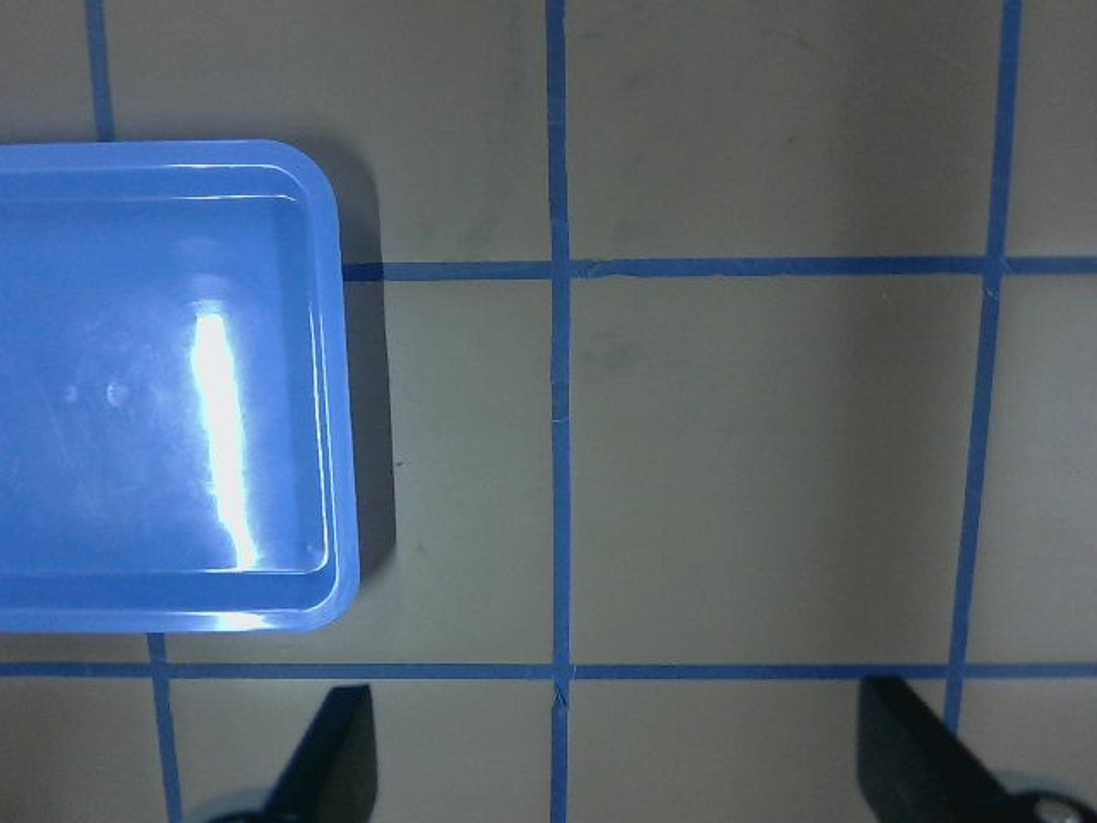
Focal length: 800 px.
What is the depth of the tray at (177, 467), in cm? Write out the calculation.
Real size ≈ 26.7 cm
Edge pixels: (179, 143), (179, 630)
Apparent size = 630 - 143 = 487 px
Depth = focal length · real size / apparent size = 800 · 26.7 / 487 = 43.9 cm
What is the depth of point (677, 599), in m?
0.476
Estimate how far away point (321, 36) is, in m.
0.419
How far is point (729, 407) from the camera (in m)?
0.454
